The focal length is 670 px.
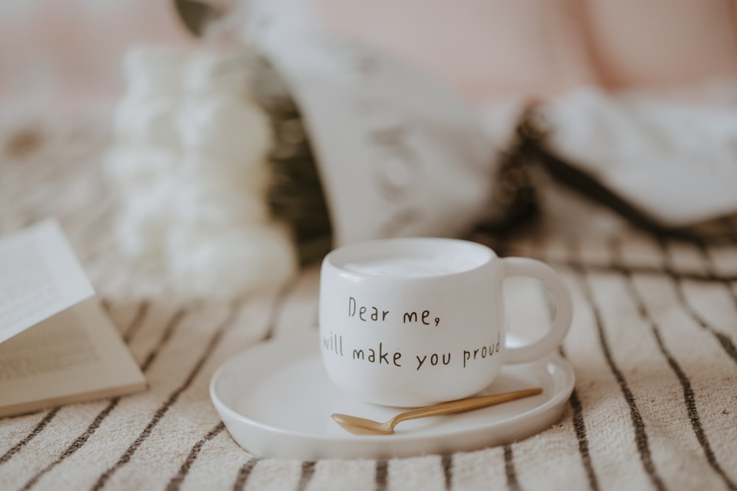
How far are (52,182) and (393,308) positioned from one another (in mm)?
911

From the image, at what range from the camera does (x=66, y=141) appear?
1.29 meters

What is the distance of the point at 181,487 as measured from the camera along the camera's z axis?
36cm

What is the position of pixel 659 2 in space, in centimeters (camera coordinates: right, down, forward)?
(45, -37, 104)

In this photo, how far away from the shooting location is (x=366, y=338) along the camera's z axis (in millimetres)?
398

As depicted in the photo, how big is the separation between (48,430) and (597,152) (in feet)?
2.39

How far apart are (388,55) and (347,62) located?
2.9 inches

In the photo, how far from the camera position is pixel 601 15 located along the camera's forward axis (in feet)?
3.66

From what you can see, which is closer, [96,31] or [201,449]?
[201,449]

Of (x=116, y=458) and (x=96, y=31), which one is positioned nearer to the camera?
(x=116, y=458)

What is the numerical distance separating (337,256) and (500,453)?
156 millimetres

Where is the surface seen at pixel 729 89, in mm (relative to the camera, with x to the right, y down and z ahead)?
(542, -235, 1014)

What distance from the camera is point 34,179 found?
112 cm

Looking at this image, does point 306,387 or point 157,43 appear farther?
point 157,43

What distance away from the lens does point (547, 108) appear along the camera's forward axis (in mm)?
1008

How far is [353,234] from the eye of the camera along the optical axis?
2.52 feet

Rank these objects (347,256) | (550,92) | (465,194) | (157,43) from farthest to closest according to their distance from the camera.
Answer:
(157,43), (550,92), (465,194), (347,256)

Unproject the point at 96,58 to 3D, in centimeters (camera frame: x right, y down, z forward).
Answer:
(-60, -41, 148)

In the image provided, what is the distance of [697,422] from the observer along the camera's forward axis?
408mm

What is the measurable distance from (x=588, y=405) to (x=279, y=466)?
0.20 m

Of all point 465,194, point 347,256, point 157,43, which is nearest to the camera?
point 347,256

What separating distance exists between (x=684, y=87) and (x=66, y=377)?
3.30 feet

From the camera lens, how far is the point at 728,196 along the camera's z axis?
798mm
